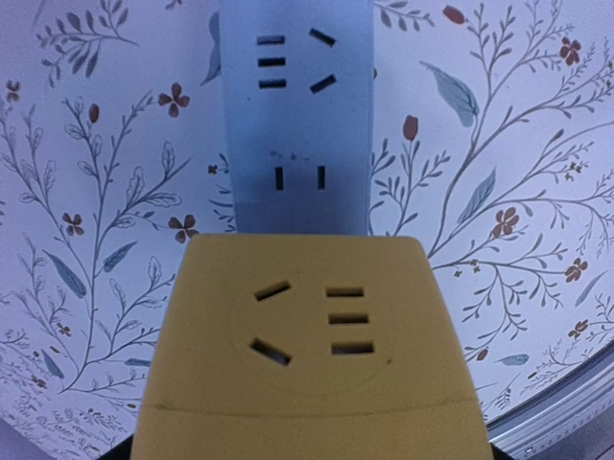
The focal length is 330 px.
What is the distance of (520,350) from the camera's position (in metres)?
0.173

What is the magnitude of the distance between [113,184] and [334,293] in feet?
0.375

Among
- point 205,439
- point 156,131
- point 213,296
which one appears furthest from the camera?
point 156,131

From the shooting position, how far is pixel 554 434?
238 mm

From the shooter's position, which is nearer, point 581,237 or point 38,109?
point 38,109

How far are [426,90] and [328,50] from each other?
1.94 inches

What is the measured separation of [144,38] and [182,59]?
0.063 ft

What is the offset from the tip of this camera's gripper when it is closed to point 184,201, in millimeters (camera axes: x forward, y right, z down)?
(38, -50, -62)

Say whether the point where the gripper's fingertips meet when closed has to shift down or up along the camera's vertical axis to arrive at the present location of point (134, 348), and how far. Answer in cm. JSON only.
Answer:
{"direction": "down", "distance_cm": 2.2}

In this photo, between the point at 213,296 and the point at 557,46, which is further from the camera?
the point at 557,46

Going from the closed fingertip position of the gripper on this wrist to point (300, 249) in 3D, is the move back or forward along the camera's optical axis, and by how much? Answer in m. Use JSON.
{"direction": "back", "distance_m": 0.021}

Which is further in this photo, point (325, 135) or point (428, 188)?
point (428, 188)

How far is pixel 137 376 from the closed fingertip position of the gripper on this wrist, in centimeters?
14.9

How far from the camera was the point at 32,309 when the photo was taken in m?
0.161

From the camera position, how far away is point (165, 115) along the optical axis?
0.115 m

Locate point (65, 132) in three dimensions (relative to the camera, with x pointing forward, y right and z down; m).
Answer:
(0.116, -0.107, -0.041)

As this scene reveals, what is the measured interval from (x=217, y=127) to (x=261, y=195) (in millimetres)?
38

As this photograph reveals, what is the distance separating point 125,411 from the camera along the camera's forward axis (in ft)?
0.668

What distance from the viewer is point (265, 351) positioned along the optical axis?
54 millimetres

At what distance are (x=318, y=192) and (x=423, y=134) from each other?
5.2 centimetres

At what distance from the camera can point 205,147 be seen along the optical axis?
12.1cm

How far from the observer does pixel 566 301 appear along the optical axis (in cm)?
15.7

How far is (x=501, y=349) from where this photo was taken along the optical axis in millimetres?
171

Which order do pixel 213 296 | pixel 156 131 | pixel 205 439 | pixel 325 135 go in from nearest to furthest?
pixel 205 439 < pixel 213 296 < pixel 325 135 < pixel 156 131

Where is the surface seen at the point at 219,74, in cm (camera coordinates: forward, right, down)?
(10.9, -3.1, -5.5)

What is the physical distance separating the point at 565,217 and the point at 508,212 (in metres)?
0.040

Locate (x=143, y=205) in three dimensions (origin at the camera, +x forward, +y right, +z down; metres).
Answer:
(0.131, -0.070, -0.008)
